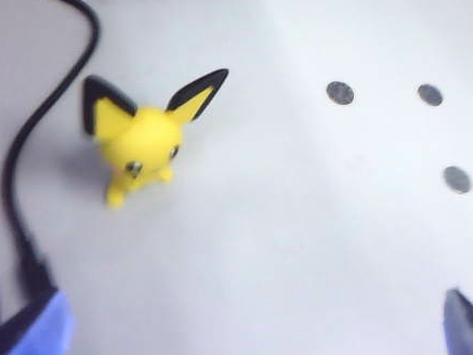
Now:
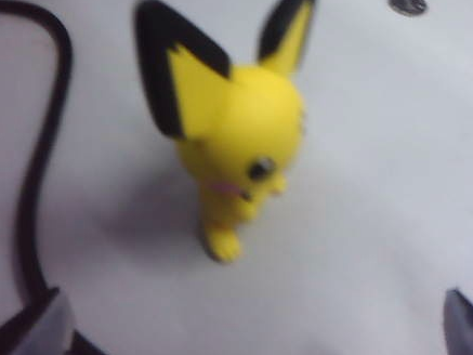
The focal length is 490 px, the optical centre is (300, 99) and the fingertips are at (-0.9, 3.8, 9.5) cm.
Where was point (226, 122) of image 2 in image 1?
[120, 139]
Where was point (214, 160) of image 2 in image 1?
[109, 156]
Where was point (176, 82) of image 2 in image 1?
[97, 115]
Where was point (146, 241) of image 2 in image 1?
[76, 180]
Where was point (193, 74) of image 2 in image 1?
[109, 112]
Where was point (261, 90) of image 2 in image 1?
[150, 128]
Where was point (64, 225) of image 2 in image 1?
[38, 157]
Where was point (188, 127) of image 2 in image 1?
[98, 136]
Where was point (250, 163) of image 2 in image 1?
[129, 163]
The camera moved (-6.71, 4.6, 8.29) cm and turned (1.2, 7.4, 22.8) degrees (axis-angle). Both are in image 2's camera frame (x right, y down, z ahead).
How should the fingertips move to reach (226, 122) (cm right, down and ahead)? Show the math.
Same point in image 1: (120, 139)
Lens distortion: small
Corrected for the turn = (120, 139) rotated by (-1.2, -7.4, -22.8) degrees = (79, 235)
Disparity in x = 79 - 226 = -147 px
Pixels from centre = 79 - 300 = -221 px
Depth = (focal length * move right - pixels from centre * move ahead) / disparity = (490 * (-6.71) - (-221) * 8.29) / (-147) = (-3287.9 - (-1832.09)) / (-147) = -1455.81 / (-147) = 9.9 cm
Right of the camera = (x - centre x) * depth / focal length = (226 - 300) * 9.9 / 490 = -1.5 cm
Down from the camera = (y - centre y) * depth / focal length = (122 - 99) * 9.9 / 490 = 0.5 cm
Offset = (right, down, depth) - fingertips = (-1.5, 0.5, 9.9) - (-0.9, 3.8, 9.5) = (-0.6, -3.3, 0.4) cm
If I closed now, would that point be between the fingertips? no
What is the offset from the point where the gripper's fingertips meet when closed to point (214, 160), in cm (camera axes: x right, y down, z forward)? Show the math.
Same point in image 1: (109, 156)
Lens distortion: small
Corrected for the turn = (109, 156) rotated by (-1.2, -7.4, -22.8) degrees = (75, 257)
Disparity in x = 75 - 214 = -139 px
Pixels from centre = 75 - 300 = -225 px
Depth = (focal length * move right - pixels from centre * move ahead) / disparity = (490 * (-6.71) - (-225) * 8.29) / (-139) = (-3287.9 - (-1865.25)) / (-139) = -1422.65 / (-139) = 10.2 cm
Right of the camera = (x - centre x) * depth / focal length = (214 - 300) * 10.2 / 490 = -1.8 cm
Down from the camera = (y - centre y) * depth / focal length = (160 - 99) * 10.2 / 490 = 1.3 cm
Offset = (right, down, depth) - fingertips = (-1.8, 1.3, 10.2) - (-0.9, 3.8, 9.5) = (-0.9, -2.5, 0.7) cm
If I closed now, would that point be between the fingertips? no
